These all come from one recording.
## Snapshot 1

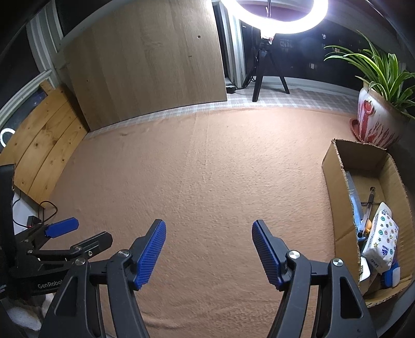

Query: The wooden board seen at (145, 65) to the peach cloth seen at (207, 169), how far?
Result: 15.0 inches
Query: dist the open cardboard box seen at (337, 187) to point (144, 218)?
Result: 11.6 inches
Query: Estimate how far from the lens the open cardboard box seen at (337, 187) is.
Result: 6.8 inches
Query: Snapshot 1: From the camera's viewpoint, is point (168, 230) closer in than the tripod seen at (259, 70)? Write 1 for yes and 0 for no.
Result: 1
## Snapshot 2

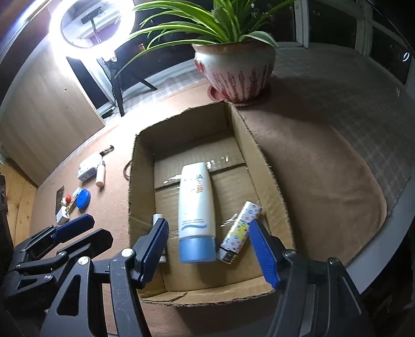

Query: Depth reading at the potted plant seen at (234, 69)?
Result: 8.8 inches
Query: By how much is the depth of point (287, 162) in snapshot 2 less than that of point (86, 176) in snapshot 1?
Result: 4.1 inches
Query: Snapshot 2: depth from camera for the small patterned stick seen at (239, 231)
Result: 7.2 inches
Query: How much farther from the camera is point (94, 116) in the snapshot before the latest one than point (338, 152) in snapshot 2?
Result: 10.4 inches
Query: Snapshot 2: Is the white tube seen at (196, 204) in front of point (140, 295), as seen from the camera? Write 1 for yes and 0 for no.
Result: 0
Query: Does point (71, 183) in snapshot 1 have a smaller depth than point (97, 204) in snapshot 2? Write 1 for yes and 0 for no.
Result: 0
